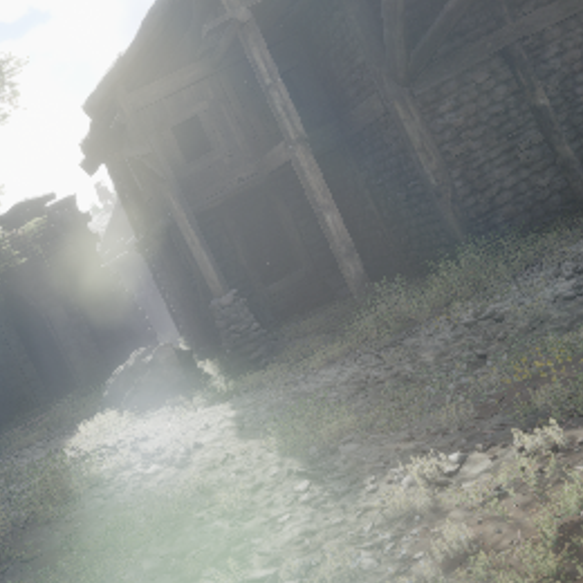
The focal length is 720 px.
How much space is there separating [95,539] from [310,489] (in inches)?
99.2

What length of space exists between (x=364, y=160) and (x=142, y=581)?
41.8 feet

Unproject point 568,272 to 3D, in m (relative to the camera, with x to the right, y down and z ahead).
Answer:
(3.93, -0.24, 11.99)

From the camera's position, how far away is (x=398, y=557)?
227 inches

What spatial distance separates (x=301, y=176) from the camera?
1532 cm

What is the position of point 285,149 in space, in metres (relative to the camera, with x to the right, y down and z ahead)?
(-0.25, -2.92, 15.43)

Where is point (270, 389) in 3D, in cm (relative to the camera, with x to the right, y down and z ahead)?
(-43, 165, 1220)

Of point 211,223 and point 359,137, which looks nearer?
point 359,137

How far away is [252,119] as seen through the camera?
17.5 metres

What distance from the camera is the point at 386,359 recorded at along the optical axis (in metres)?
11.5

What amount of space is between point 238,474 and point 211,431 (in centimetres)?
206

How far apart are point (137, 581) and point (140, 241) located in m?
14.5

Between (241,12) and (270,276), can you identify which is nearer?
(241,12)

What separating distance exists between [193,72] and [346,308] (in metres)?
6.53

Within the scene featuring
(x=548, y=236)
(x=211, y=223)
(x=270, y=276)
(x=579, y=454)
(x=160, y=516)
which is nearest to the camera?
(x=579, y=454)

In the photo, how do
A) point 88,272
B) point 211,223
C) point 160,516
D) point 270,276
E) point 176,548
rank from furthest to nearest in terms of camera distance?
point 88,272, point 270,276, point 211,223, point 160,516, point 176,548

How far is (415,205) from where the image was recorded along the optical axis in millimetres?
16832

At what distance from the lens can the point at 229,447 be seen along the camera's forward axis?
32.7ft

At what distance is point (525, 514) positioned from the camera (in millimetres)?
5750

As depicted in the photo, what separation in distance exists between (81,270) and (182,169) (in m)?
11.1

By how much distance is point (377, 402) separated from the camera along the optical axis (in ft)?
33.7

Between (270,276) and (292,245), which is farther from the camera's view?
(270,276)

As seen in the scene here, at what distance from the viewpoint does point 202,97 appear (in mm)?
17237
